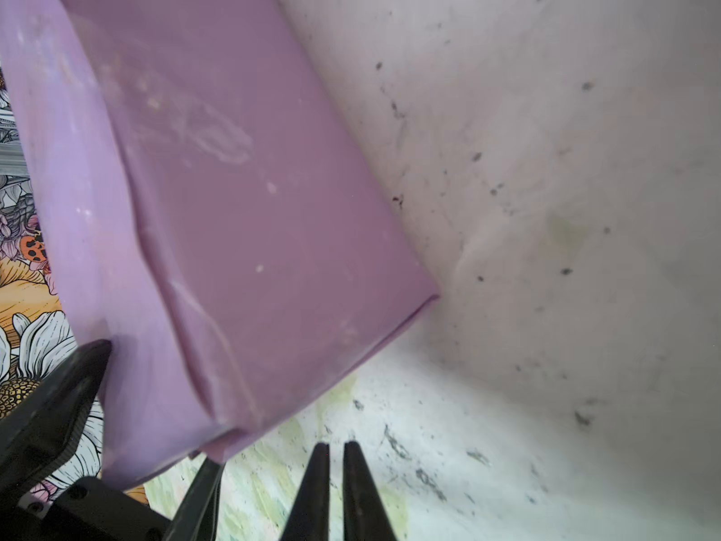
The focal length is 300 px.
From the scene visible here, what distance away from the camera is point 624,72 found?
2.75 inches

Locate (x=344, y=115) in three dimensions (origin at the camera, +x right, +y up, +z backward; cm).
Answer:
(-0.6, 5.2, -11.3)

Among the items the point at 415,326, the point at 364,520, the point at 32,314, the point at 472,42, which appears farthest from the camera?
the point at 32,314

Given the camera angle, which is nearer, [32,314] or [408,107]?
[408,107]

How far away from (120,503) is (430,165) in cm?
19.6

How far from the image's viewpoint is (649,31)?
67 mm

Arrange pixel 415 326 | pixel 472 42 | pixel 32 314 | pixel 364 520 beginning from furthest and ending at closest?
pixel 32 314
pixel 415 326
pixel 472 42
pixel 364 520

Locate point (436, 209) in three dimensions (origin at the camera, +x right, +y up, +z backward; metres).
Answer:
(0.023, 0.017, -0.098)

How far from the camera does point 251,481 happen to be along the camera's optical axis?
0.221 m

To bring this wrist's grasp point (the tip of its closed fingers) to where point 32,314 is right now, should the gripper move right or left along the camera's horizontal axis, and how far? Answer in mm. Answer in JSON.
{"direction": "left", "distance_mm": 640}

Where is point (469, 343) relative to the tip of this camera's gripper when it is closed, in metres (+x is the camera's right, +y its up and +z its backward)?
(0.043, 0.033, -0.008)

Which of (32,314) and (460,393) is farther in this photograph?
(32,314)

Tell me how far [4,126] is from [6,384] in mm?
447

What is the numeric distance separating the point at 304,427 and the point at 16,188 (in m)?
0.829

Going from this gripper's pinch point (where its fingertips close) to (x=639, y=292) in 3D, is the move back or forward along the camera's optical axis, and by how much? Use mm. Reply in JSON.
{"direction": "back", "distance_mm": 18}

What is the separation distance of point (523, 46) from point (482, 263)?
1.99 inches

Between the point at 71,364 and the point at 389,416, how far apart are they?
12.0cm

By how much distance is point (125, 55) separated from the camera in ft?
0.204

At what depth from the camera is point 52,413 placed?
0.316ft

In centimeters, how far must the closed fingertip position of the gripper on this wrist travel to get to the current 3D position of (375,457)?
5.0

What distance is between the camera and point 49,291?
22.31 inches

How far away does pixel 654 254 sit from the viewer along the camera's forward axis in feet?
0.233

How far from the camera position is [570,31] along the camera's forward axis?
74mm

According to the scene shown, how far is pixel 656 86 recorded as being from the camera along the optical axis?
0.068 meters

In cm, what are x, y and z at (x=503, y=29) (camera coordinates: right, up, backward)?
(3.5, 5.5, -8.1)

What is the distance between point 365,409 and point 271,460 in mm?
109
